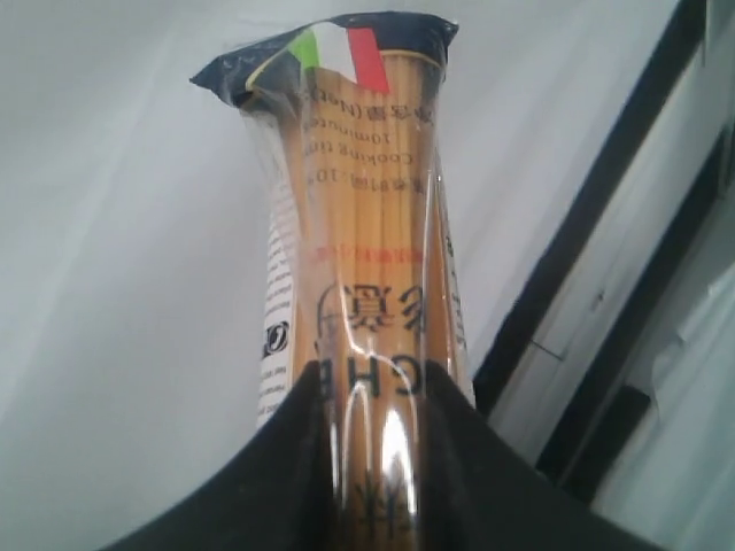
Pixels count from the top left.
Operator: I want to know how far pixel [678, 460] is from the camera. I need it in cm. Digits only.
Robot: 189.1
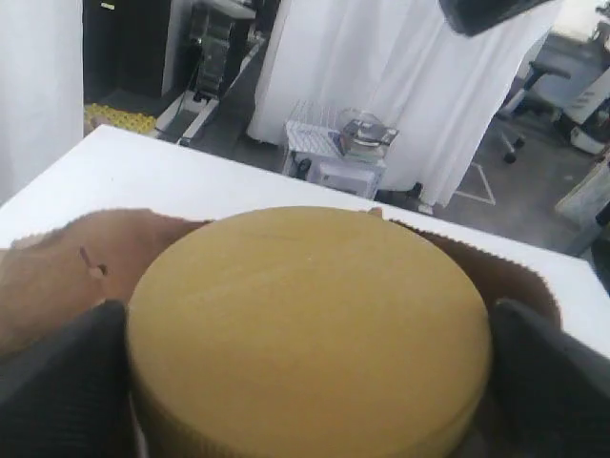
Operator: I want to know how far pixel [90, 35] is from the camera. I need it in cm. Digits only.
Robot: 192.9
